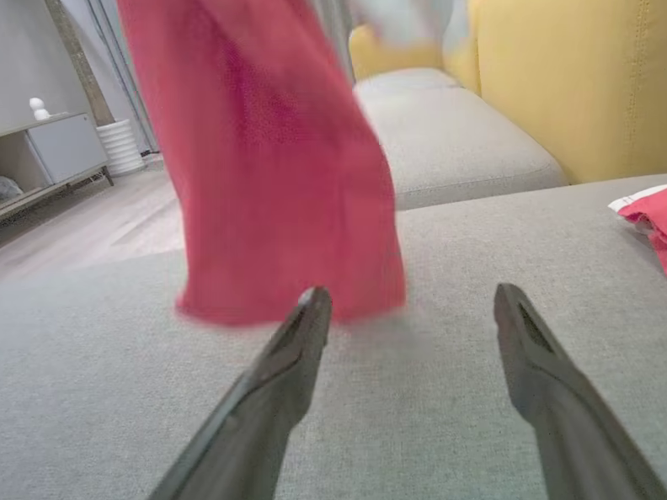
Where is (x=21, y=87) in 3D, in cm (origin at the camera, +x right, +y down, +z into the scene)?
(-194.8, -102.5, 294.1)

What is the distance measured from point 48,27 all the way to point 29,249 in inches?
76.95

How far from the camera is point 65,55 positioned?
331.9 cm

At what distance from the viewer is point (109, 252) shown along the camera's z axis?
72.08 inches

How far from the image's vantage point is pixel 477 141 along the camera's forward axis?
753 mm

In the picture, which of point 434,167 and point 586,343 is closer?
point 586,343

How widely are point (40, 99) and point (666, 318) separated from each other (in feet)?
12.029

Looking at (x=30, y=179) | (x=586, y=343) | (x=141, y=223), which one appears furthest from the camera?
(x=30, y=179)

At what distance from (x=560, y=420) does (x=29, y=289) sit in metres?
0.606

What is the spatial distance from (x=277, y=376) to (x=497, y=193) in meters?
0.641

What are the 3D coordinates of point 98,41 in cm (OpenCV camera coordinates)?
(-186.3, -167.5, 369.5)

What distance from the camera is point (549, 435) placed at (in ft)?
0.216

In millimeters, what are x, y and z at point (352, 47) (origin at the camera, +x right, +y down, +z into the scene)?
(136, -1387, 2901)

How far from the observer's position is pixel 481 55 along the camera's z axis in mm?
1435

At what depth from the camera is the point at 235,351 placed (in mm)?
296

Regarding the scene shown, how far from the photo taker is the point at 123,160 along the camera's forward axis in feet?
10.842

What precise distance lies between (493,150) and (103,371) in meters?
0.640

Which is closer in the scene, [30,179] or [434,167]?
[434,167]

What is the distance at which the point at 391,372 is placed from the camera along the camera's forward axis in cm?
23.8

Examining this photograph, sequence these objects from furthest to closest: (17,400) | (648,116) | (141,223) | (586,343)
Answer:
(141,223)
(648,116)
(17,400)
(586,343)

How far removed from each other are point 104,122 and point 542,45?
3.312 metres

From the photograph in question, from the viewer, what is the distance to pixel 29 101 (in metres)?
2.975
